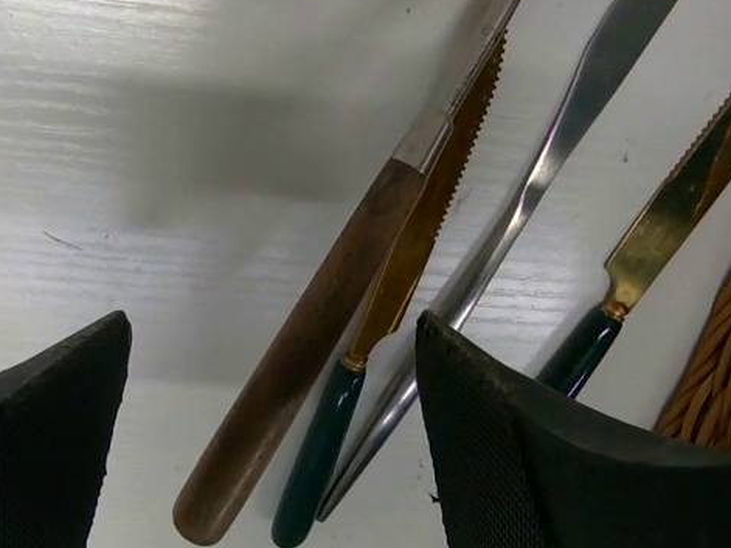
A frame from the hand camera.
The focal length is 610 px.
Operator: Give me the fingertip distance to the wooden handle at [233, 463]. Measure in centimeters. Round it.
Robot: 3 centimetres
Operator: How distant is the silver knife from the gripper fingertips, in centimeters? Round it.
Robot: 13 centimetres
